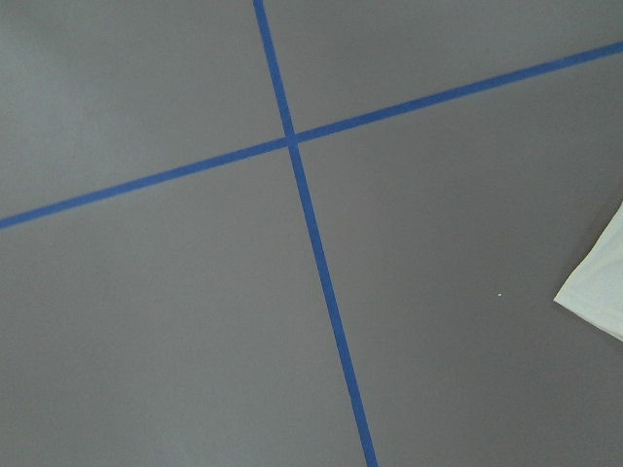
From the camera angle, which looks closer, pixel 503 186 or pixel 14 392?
pixel 503 186

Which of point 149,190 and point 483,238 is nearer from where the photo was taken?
point 483,238

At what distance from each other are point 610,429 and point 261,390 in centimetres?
32.2

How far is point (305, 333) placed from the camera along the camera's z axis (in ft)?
1.45

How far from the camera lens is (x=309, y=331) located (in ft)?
1.45

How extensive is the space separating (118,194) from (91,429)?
0.792ft

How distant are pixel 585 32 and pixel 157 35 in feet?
1.40

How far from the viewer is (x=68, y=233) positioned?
47.3cm

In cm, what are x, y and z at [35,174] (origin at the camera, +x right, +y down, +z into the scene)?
(-29.5, -6.6, 48.2)

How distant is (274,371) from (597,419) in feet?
0.98

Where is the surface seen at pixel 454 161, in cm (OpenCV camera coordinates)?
(13.7, -7.2, 43.7)

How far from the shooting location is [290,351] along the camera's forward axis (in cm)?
44.2

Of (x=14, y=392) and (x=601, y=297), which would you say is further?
(x=14, y=392)

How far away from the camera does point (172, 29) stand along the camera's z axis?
475 millimetres

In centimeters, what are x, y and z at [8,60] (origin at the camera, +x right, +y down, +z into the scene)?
(-33.3, -19.2, 49.3)

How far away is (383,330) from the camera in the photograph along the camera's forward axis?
433 millimetres

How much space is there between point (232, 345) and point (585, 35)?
455 mm

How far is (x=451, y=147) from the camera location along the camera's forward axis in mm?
438

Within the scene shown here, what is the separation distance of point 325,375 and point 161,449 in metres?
0.18

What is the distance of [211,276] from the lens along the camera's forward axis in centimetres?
45.4

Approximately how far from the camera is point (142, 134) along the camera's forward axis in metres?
0.47
